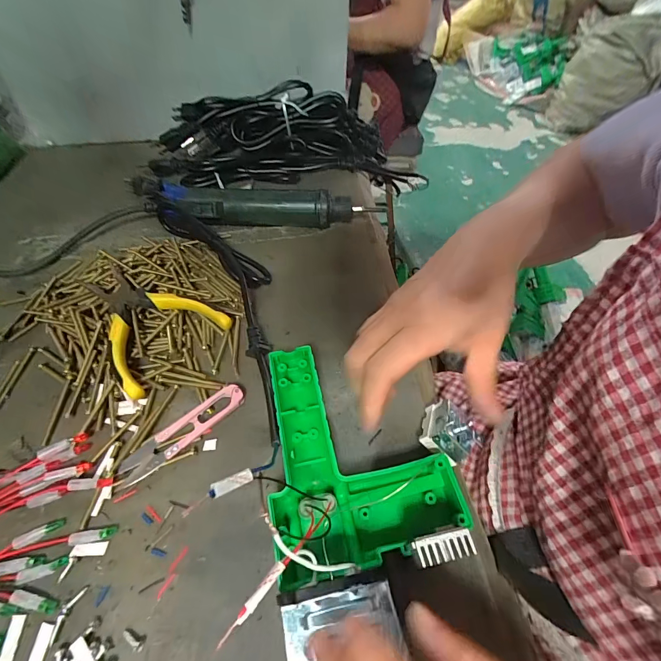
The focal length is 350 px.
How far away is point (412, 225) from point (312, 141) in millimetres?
1221

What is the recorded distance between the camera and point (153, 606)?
20.4 centimetres

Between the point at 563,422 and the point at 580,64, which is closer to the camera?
the point at 563,422

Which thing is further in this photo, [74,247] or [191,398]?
[74,247]

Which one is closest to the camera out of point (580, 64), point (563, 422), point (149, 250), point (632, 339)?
point (632, 339)

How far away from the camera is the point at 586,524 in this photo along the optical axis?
210 millimetres

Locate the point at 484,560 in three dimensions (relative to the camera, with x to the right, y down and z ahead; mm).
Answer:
(101, 151, 231)

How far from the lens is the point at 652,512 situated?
0.506ft

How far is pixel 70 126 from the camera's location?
581 mm

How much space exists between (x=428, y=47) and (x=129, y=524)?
3.705ft

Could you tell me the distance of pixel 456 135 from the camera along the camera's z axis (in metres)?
2.117

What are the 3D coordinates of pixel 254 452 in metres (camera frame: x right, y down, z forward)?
(-0.055, 0.089, 0.257)

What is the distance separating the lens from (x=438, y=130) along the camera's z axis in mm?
2088

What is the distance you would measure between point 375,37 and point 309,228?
68.6 centimetres

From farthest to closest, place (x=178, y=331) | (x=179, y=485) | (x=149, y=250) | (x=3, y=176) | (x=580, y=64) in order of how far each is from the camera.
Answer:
(x=580, y=64), (x=3, y=176), (x=149, y=250), (x=178, y=331), (x=179, y=485)

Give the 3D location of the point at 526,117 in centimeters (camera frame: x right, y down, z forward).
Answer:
(119.8, -129.8, 214.6)

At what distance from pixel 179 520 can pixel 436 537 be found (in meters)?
0.162

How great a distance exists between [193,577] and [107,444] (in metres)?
0.115

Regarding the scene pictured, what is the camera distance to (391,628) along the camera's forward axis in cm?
17.8

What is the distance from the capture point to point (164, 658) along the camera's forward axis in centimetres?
19.2

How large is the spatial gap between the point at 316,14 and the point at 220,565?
22.61 inches

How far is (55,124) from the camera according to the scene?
564mm

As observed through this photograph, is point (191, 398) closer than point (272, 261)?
Yes
